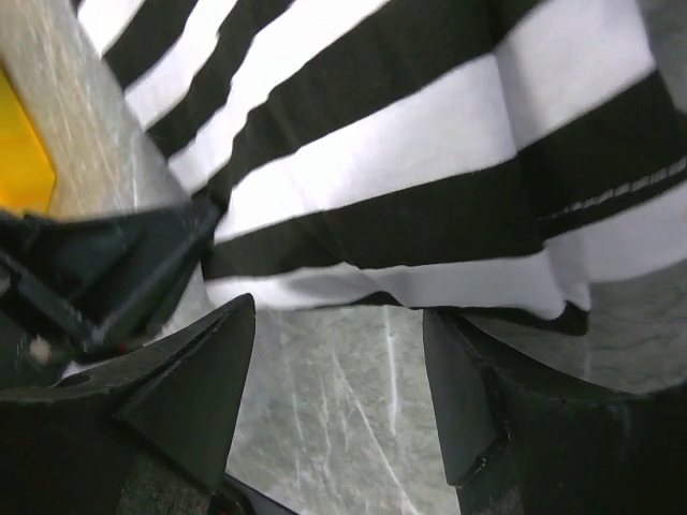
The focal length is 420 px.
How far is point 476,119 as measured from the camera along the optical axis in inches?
3.58

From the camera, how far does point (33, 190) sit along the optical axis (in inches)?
18.60

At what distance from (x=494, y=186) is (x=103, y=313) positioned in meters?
0.179

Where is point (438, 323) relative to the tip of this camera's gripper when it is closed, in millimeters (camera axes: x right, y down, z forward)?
(31, 2, -25)

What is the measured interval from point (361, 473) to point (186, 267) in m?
0.149

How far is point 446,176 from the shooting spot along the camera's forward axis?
0.098 meters

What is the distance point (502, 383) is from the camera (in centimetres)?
7.6

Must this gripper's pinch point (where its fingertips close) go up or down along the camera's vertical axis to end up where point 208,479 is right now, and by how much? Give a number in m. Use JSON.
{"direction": "down", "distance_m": 0.038}

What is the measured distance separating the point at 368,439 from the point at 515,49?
0.192 metres

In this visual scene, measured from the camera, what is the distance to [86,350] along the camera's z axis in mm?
188

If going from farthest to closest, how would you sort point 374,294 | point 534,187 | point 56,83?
point 56,83
point 374,294
point 534,187

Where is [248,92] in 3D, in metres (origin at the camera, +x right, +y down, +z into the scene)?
(-0.037, -0.058, 0.149)

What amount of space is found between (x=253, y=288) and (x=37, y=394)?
0.373 feet

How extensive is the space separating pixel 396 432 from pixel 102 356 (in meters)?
0.145

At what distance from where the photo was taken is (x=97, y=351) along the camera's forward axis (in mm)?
195

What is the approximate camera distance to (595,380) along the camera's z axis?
11.9 cm

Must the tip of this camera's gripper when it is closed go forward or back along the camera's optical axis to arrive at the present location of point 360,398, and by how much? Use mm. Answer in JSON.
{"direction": "forward", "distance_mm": 59}

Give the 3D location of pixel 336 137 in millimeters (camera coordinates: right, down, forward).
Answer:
(-4, -32, 116)

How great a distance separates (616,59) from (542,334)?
3.06 inches

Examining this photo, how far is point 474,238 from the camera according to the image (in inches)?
3.92

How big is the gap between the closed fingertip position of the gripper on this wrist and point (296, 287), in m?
0.016

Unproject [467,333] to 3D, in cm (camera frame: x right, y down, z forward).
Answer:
(2.9, 2.0, 10.7)

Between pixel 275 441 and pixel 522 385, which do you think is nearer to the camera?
pixel 522 385

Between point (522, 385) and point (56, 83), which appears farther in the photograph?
point (56, 83)

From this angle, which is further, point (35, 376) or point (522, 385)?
point (35, 376)

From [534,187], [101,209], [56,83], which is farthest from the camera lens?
[101,209]

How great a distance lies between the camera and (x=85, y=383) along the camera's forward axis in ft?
0.243
